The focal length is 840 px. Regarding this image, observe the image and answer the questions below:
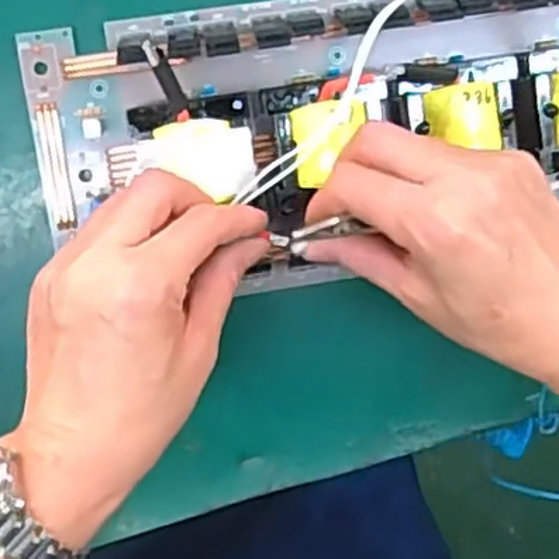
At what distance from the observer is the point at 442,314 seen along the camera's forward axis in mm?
332

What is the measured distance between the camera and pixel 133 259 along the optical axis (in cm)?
30.4

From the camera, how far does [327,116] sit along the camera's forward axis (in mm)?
356

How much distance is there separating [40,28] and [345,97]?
155 mm

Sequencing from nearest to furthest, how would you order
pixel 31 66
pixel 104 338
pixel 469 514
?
pixel 104 338
pixel 31 66
pixel 469 514

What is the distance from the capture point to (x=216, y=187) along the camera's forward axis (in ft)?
1.194

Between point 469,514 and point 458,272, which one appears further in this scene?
point 469,514

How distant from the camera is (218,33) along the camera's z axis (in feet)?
1.291

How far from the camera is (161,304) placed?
307mm

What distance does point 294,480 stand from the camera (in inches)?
17.60

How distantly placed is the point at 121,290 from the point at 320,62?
164 millimetres

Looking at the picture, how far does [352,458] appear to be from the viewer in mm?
447

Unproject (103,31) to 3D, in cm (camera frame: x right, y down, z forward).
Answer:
(-8.4, -11.7, 39.4)

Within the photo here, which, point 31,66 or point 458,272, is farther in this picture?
point 31,66

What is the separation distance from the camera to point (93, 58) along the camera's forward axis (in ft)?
1.289

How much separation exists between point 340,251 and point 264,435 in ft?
0.414

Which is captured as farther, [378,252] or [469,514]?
[469,514]

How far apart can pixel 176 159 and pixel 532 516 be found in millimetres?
1161

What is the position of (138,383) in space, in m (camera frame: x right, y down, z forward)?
(-0.051, 0.037, 0.310)

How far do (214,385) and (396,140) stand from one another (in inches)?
6.86

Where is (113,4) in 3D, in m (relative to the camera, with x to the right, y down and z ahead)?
(-0.080, -0.132, 0.398)

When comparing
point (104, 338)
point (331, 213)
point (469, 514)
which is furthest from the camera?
point (469, 514)

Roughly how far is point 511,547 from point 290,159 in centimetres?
116.3
